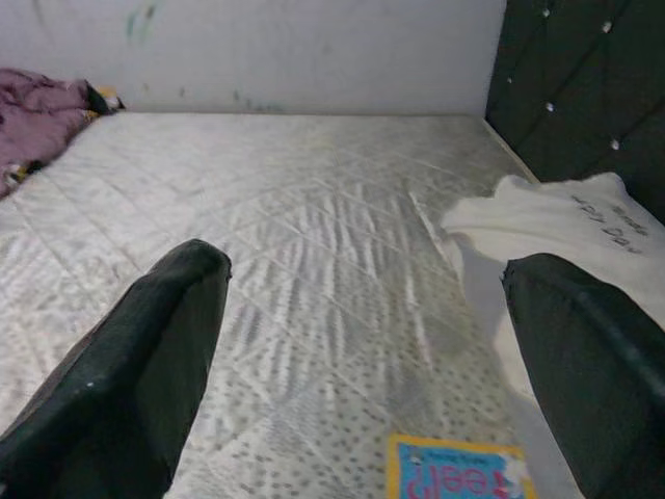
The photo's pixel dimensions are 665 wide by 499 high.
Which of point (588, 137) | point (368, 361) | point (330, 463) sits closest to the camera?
point (330, 463)

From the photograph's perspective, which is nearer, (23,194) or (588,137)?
(588,137)

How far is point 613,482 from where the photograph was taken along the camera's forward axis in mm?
68

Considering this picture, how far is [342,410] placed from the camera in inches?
21.58

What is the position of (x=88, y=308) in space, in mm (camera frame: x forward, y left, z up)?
(697, 402, -105)

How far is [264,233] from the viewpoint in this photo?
2.901 feet

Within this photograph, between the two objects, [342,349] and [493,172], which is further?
[493,172]

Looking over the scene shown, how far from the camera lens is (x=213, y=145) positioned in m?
1.274

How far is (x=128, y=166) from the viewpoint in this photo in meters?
1.152

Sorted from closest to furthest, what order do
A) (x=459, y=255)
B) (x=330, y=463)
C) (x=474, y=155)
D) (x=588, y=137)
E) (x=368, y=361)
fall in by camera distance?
(x=330, y=463) < (x=368, y=361) < (x=459, y=255) < (x=588, y=137) < (x=474, y=155)

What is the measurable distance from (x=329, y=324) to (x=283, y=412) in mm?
167

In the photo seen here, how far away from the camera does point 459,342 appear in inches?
25.59

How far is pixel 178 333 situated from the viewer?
7.1cm

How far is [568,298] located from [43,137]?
58.40 inches

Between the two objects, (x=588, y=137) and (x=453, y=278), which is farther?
(x=588, y=137)

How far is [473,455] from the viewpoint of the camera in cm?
50.1

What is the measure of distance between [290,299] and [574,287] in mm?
654

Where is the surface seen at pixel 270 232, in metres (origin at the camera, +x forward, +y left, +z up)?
(0.888, 0.129, 0.026)

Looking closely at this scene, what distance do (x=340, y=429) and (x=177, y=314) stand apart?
50.7cm

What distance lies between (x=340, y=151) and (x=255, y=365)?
0.784 m

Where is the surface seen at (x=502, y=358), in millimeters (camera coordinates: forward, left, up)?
(524, -211, -141)

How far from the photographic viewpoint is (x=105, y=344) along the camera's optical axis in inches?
2.38

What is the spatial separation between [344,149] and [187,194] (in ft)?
1.567
